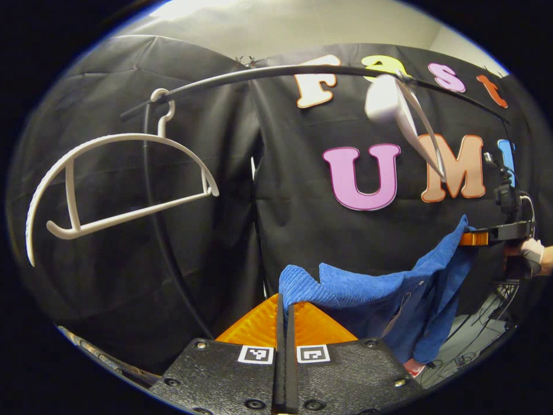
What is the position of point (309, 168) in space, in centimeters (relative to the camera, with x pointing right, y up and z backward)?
(13.9, 18.5, -75.8)

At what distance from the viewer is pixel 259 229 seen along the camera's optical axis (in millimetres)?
944

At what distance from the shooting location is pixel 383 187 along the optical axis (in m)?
0.614

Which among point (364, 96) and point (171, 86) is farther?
point (364, 96)

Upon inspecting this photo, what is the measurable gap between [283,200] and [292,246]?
0.799 feet

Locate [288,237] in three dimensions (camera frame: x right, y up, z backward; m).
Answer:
(0.057, -0.157, -0.864)

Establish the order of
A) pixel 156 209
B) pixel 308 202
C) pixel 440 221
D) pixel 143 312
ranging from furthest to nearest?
pixel 308 202 > pixel 440 221 > pixel 143 312 > pixel 156 209

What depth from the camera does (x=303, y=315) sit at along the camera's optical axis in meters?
0.101

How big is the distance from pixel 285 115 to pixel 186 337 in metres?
1.126

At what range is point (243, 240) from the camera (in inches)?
31.67

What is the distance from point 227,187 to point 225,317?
24.63 inches

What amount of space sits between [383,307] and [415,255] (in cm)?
62.4

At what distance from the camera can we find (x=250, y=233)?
2.780 feet

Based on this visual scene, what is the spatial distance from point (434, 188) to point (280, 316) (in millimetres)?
711

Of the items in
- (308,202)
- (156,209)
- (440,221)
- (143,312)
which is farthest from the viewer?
(308,202)

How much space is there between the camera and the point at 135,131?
36.3 centimetres

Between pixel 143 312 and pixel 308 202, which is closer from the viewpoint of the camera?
pixel 143 312

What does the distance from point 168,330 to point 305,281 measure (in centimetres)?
62.3

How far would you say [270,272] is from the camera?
95.7 centimetres

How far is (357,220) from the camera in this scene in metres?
0.684

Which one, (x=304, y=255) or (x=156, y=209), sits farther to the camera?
(x=304, y=255)

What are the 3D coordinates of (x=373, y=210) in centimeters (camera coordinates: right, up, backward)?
(36.8, -1.3, -64.6)

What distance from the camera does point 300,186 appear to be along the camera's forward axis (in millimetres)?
793
